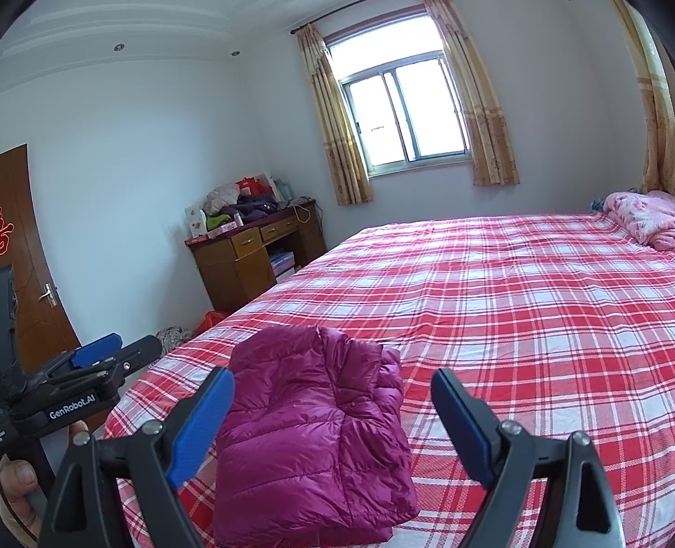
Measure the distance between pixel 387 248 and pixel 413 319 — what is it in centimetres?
60.8

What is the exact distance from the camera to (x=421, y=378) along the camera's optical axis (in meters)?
0.381

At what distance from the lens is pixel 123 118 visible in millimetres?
1530

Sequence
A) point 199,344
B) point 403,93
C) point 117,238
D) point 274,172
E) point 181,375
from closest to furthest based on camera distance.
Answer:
point 181,375
point 199,344
point 117,238
point 403,93
point 274,172

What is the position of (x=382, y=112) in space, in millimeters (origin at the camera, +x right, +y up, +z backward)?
(406, 1442, -2173)

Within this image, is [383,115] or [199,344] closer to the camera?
[199,344]

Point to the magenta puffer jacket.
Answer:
[311,434]

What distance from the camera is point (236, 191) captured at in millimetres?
2311

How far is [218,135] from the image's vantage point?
2.326 meters

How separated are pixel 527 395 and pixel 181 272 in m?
2.358

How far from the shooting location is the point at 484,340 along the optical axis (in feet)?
1.379

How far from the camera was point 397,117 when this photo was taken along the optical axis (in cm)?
211.5

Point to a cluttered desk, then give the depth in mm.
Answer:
(251, 257), 2019 mm

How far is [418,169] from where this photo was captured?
7.042 ft

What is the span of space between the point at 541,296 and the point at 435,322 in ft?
0.819

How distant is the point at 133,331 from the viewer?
1.697 meters

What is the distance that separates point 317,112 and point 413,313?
2324mm

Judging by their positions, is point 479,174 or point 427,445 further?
point 479,174

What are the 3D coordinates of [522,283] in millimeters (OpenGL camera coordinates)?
(435, -13, -554)
